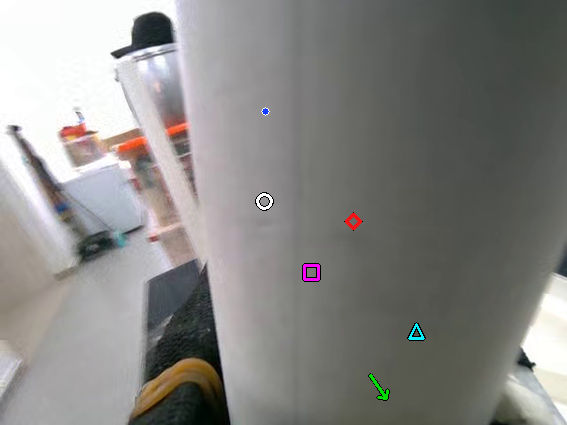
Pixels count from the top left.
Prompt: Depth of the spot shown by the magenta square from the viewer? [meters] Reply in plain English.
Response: 0.055 metres.

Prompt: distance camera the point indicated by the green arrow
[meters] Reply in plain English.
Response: Close to 0.061 metres.

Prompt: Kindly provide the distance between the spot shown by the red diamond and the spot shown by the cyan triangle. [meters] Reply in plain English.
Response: Straight line: 0.021 metres.

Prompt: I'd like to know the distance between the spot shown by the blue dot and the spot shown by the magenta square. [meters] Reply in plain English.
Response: Approximately 0.025 metres.

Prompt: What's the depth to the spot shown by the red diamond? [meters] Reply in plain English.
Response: I'd say 0.048 metres.

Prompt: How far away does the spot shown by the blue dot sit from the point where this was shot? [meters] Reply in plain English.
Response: Looks like 0.047 metres.

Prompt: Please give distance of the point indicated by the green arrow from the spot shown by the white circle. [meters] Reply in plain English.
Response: Roughly 0.040 metres.

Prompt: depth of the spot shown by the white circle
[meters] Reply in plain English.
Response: The depth is 0.054 metres.

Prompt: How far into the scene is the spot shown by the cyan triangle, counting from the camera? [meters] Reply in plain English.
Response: Maybe 0.054 metres.

